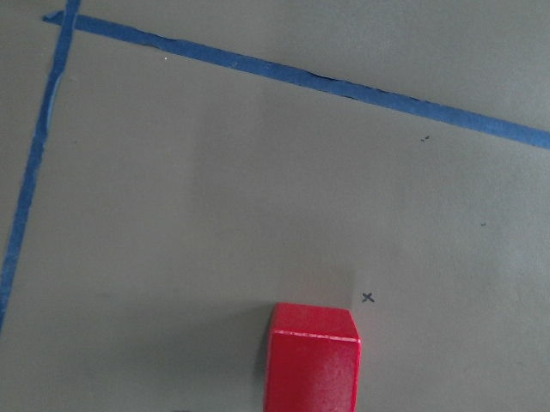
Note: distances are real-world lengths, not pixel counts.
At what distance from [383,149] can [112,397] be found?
0.247 metres

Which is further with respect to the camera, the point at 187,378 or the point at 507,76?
the point at 187,378

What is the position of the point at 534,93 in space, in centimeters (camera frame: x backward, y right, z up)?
(-24.5, 15.9, 6.9)

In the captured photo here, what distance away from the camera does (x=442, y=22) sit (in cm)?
24.6

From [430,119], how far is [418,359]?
154mm

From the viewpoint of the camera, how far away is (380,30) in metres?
0.249

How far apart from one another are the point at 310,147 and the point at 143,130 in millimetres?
110

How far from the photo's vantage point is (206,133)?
259mm

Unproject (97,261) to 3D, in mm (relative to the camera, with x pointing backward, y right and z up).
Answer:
(-268, -120, -38)

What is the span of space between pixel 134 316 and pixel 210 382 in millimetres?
68

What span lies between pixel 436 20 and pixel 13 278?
1.073 feet

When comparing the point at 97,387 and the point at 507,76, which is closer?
the point at 507,76

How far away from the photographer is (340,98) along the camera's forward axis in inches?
9.92

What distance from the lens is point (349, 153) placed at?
0.253 metres

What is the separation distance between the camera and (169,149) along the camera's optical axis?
0.261 metres

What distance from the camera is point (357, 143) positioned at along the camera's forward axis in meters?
0.253

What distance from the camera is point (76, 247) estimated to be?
0.882 ft

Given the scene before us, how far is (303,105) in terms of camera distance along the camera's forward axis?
254 millimetres

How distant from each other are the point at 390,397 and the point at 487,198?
14.3 centimetres

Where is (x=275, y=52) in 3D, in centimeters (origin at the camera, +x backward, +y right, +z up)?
(-25.4, 0.0, 9.7)

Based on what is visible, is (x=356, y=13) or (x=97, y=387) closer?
(x=356, y=13)
